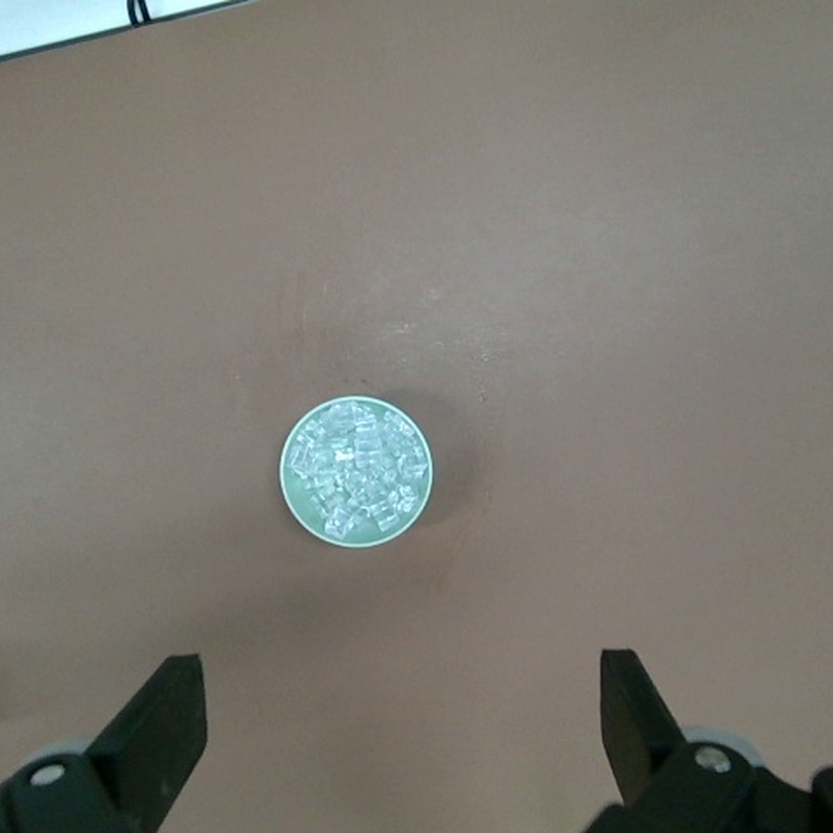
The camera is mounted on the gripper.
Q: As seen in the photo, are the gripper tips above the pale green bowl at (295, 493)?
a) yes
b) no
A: b
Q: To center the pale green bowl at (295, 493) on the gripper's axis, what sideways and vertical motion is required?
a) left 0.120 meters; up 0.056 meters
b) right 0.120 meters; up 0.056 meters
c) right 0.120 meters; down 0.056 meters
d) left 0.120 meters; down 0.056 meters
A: d
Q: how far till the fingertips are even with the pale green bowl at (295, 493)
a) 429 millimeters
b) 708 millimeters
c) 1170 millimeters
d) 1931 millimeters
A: a
